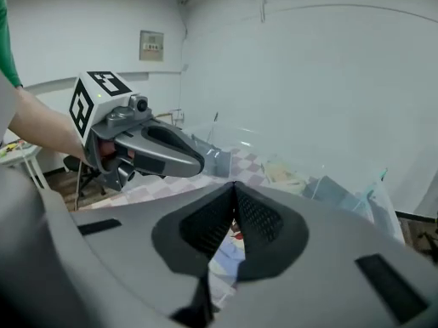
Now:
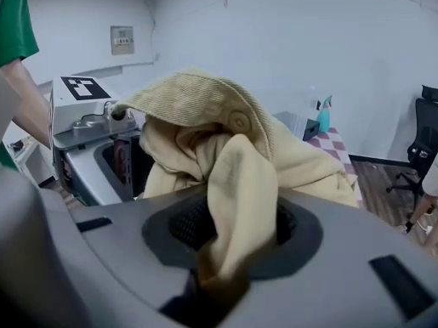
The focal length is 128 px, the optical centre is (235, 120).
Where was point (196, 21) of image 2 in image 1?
[229, 35]
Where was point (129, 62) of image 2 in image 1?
[156, 69]
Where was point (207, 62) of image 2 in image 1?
[237, 81]
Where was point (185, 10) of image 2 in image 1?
[219, 22]
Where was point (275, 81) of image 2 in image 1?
[310, 115]
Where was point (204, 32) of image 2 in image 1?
[236, 48]
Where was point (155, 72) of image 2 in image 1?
[181, 82]
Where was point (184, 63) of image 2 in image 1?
[211, 78]
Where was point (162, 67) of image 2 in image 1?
[189, 78]
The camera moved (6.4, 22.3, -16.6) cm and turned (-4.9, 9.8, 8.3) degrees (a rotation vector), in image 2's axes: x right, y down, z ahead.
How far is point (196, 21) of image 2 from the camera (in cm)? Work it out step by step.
Match in image 1: (229, 35)
Lens distortion: too large to triangulate
Depth by eye: about 167.8 cm
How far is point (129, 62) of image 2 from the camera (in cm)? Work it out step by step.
Match in image 1: (156, 69)
Lens distortion: too large to triangulate
Depth by eye: about 189.6 cm
